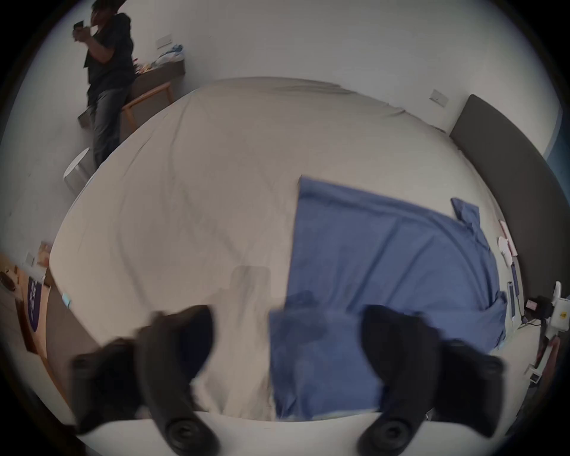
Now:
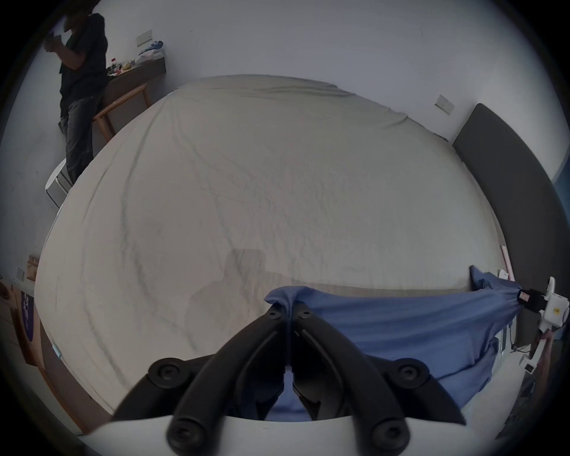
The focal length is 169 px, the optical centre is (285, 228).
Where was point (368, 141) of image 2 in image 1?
[368, 128]
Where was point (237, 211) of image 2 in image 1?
[261, 171]
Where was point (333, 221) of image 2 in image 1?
[339, 180]
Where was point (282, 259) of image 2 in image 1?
[299, 203]
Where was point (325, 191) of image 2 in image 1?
[331, 160]
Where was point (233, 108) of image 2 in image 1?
[249, 103]
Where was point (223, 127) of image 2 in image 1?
[243, 117]
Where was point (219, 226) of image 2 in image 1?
[247, 181]
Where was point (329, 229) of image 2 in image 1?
[336, 185]
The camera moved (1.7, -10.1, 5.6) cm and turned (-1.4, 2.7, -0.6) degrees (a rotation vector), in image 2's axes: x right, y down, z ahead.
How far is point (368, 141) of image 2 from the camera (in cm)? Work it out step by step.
Match in image 1: (368, 128)
Lens distortion: too large to triangulate
Depth ~ 47.8 cm
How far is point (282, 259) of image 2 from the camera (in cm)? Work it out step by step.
Match in image 1: (299, 203)
Lens distortion: small
Without the rotation = (299, 203) rotated by (1.4, -2.7, 0.6) degrees = (291, 199)
Shift in y = 199 - 259 = -60 px
Pixels from centre = 199 - 228 = -29 px
Depth = (focal length * move down - pixels from centre * move ahead) / shift = (169 * (-10.1) - (-29) * 5.6) / (-60) = (-1706.9 - (-162.4)) / (-60) = -1544.5 / (-60) = 25.7 cm
